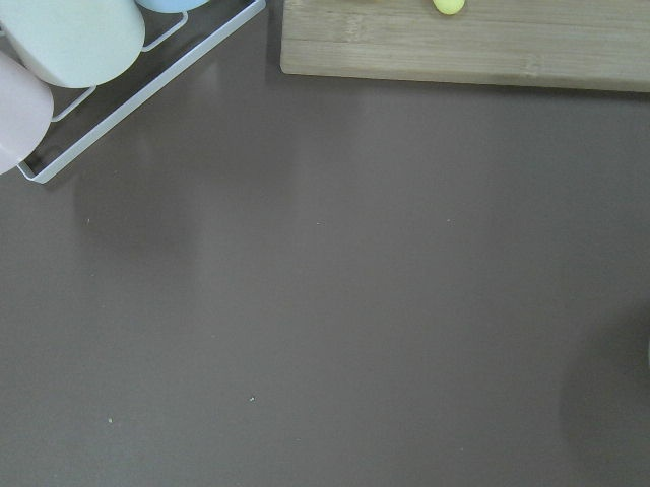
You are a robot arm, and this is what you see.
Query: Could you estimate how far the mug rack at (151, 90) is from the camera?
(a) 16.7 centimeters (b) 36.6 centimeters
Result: b
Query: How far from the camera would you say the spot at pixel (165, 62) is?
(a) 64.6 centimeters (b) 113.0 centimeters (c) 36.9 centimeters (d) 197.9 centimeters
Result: c
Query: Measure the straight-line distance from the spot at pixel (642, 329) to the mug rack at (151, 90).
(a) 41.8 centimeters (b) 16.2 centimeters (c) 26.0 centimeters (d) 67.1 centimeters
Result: a
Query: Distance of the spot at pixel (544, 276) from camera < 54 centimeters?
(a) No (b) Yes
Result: b
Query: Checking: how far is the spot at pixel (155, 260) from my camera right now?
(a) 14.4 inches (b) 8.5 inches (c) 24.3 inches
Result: a
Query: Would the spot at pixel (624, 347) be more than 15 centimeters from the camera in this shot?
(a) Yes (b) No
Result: a
